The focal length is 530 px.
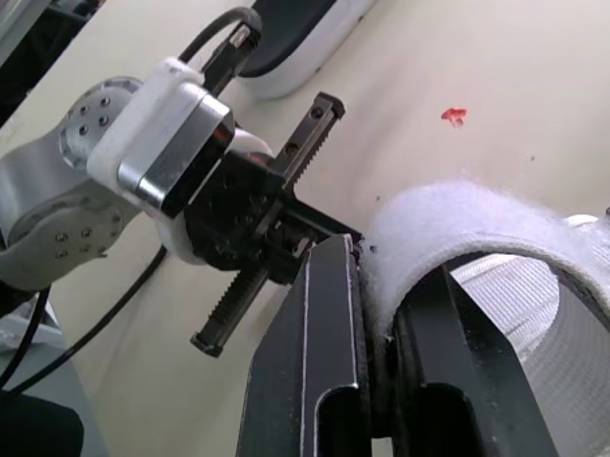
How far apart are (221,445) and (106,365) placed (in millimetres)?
113

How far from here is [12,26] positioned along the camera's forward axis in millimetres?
934

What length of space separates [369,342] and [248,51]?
0.477 ft

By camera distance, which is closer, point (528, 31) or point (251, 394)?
point (251, 394)

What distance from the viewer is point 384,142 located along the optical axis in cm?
25.9

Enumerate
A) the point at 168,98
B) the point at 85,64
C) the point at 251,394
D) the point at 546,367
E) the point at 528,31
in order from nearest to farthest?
the point at 251,394
the point at 546,367
the point at 168,98
the point at 528,31
the point at 85,64

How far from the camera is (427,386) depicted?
0.06 metres

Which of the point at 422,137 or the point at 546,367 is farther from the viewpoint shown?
the point at 422,137

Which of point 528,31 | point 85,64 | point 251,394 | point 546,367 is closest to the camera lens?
point 251,394

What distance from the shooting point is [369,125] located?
272 mm

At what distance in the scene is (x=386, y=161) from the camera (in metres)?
0.25

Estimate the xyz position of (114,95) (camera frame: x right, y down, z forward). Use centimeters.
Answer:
(-8.4, -5.9, 23.6)

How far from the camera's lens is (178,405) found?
268 mm

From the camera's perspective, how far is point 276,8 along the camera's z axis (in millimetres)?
345

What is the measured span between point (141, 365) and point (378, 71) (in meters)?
0.21

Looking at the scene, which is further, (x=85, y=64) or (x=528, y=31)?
(x=85, y=64)

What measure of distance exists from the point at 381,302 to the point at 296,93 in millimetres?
271

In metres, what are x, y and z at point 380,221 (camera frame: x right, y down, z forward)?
(0.013, -0.001, 0.089)

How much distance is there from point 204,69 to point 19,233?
0.417 feet

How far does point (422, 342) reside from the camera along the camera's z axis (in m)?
0.06

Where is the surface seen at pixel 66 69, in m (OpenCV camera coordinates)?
(-0.265, -0.178, 0.591)

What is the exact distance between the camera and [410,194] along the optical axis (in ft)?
0.28

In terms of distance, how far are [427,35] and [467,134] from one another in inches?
3.06
